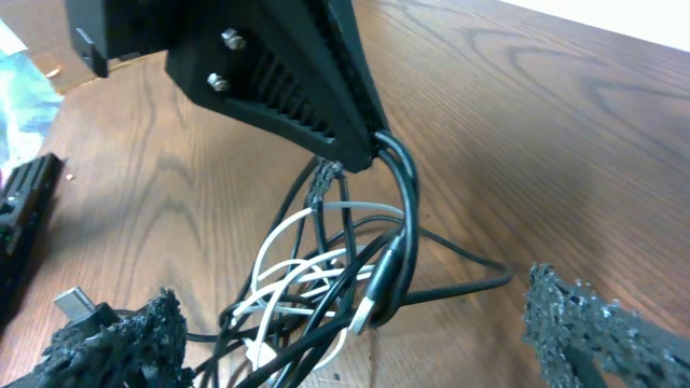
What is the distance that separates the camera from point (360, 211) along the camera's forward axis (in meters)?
0.319

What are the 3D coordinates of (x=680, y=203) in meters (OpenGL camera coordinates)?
(0.243, -0.008, -0.248)

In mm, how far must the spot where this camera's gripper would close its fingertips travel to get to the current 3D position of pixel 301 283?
189

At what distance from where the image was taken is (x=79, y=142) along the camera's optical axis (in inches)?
22.73

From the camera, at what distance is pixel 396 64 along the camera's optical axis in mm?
489

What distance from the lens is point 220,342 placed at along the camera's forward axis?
260 millimetres

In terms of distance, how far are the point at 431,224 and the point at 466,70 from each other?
0.244 m

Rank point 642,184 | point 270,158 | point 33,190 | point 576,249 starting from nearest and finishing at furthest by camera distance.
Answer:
point 576,249
point 642,184
point 270,158
point 33,190

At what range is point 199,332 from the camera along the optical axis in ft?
0.900

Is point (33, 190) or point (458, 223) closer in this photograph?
point (458, 223)

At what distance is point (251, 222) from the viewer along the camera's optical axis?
34.4cm

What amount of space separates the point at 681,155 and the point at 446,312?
230 millimetres

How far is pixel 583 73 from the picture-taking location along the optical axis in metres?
0.374

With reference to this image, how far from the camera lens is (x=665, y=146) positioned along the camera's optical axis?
0.285 m

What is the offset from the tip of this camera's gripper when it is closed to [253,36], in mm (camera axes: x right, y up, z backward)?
(-29, 86, -19)

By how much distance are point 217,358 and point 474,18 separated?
1.817 feet

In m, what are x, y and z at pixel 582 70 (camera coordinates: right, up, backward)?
(0.264, 0.133, -0.379)

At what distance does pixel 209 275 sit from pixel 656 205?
0.358m

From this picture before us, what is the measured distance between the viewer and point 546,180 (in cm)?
29.1

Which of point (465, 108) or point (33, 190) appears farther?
point (33, 190)

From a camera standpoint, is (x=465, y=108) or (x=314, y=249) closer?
(x=314, y=249)

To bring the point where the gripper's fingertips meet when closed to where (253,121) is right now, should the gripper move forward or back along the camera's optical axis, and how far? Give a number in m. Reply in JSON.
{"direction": "forward", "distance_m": 0.043}

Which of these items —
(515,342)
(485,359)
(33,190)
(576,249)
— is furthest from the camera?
(33,190)

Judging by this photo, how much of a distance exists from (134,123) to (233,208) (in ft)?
1.100

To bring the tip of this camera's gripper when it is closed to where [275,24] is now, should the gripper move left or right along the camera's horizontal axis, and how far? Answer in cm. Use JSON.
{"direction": "left", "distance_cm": 2.0}

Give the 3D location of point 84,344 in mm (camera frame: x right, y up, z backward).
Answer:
(-51, -30, -68)

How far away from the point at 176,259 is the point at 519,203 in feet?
1.027
